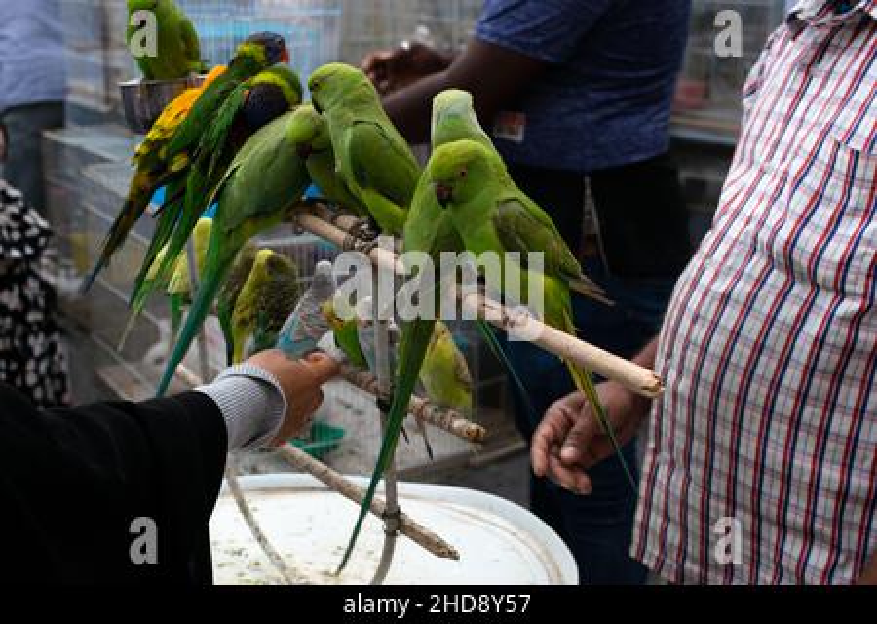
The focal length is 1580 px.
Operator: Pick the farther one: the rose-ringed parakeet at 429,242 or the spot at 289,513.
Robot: The spot at 289,513 is more distant.
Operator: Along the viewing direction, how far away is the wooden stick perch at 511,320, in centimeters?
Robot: It's about 107.9 cm away.
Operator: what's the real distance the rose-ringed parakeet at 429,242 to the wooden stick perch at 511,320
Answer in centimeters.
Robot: roughly 10.1 cm
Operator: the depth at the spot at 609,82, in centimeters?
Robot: About 170.0 cm from the camera.
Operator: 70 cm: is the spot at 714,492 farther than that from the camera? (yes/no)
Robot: Yes
